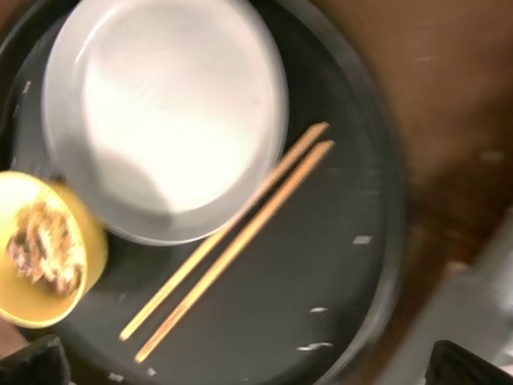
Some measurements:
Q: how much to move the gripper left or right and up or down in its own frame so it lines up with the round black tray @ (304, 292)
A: 4.3 centimetres right, 10.7 centimetres down
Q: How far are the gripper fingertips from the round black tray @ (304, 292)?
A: about 21.0 centimetres
